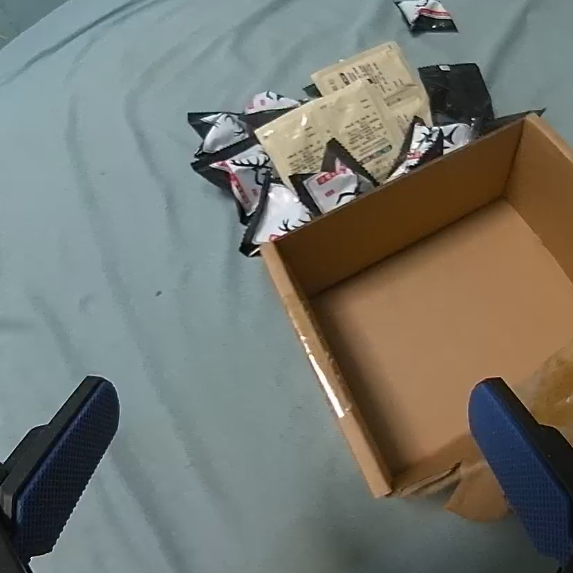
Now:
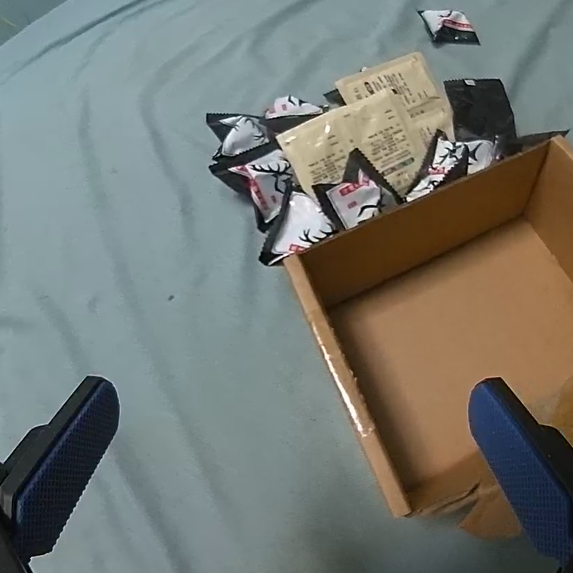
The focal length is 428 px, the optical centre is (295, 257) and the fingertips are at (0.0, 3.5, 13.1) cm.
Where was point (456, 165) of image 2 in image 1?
[430, 148]
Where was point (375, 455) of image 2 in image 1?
[353, 436]
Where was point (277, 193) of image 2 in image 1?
[257, 186]
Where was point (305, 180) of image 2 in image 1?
[283, 172]
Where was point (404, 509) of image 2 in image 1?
[384, 489]
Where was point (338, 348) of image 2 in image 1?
[314, 330]
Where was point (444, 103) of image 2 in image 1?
[420, 90]
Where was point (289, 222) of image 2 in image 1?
[268, 213]
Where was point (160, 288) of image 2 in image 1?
[149, 285]
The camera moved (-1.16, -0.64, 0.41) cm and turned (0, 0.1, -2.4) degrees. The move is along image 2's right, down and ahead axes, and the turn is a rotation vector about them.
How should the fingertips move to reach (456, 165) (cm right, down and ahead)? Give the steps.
Same point in image 1: (430, 148)
Lens distortion: too large to triangulate
Estimated depth ≈ 25.5 cm
Right of the camera ≈ 10.3 cm
Down from the camera ≈ -5.8 cm
From the fingertips = (right, down, depth) − fingertips = (10.3, -5.8, 25.5) − (0.0, 3.5, 13.1) = (10.3, -9.3, 12.4) cm
Between the fingers? no
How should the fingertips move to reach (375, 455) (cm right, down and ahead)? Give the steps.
Same point in image 1: (353, 436)
Lens distortion: too large to triangulate
Estimated depth ≈ 15.3 cm
Right of the camera ≈ 3.1 cm
Down from the camera ≈ 7.8 cm
From the fingertips = (right, down, depth) − fingertips = (3.1, 7.8, 15.3) − (0.0, 3.5, 13.1) = (3.1, 4.3, 2.2) cm
Between the fingers? no
